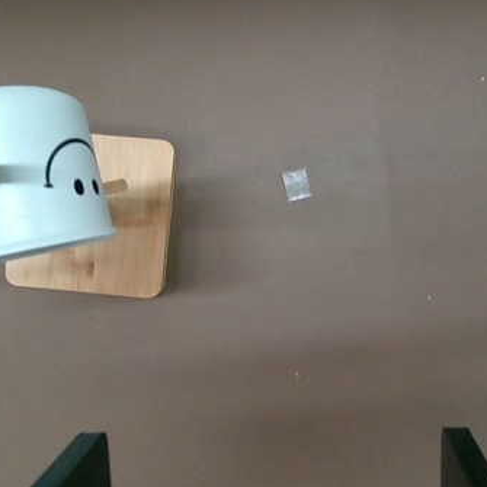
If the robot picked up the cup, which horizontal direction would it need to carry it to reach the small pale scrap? right
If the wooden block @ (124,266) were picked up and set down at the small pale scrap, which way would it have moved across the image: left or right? right
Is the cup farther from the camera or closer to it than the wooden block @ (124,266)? closer
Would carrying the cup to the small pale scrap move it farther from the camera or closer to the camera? farther
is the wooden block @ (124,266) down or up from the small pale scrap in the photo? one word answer down
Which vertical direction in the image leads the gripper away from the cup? down
